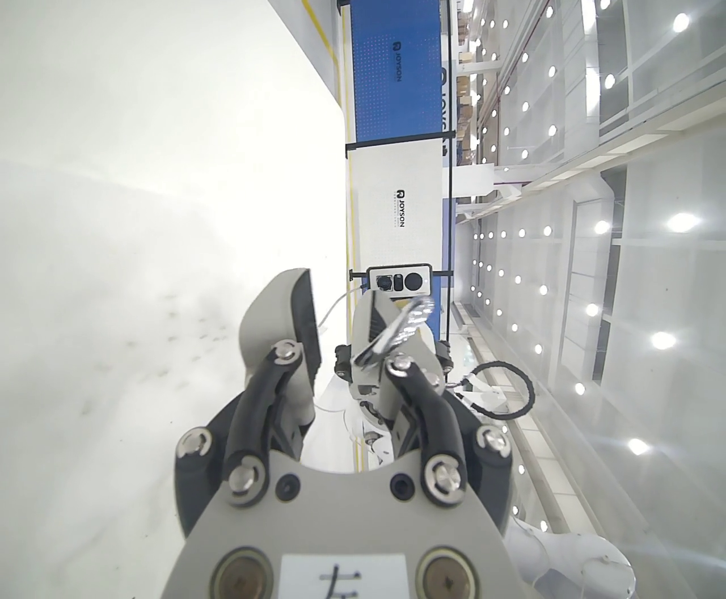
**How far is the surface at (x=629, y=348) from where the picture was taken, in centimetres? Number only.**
352.8

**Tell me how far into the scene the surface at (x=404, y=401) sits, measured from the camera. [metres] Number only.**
0.083

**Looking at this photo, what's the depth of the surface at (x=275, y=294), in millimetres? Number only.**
113

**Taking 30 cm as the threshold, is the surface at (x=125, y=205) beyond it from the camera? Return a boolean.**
False

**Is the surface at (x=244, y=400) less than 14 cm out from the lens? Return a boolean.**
True

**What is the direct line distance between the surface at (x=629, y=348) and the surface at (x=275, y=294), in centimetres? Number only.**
520.9

